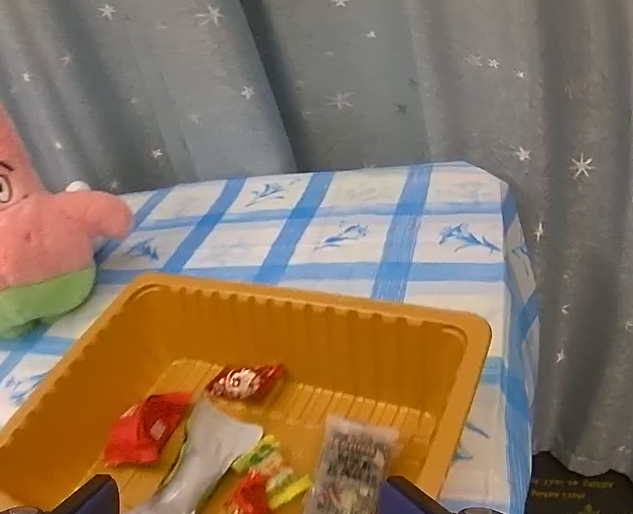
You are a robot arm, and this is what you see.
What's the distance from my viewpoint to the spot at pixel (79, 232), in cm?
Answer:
50.3 centimeters
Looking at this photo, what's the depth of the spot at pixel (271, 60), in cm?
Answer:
68.4 centimeters
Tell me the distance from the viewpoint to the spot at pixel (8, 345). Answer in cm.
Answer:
50.3 centimeters
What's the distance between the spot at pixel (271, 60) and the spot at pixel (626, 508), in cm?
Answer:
106.1 centimeters
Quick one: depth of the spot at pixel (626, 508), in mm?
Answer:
911 millimeters
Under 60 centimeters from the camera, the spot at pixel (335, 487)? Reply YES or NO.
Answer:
YES
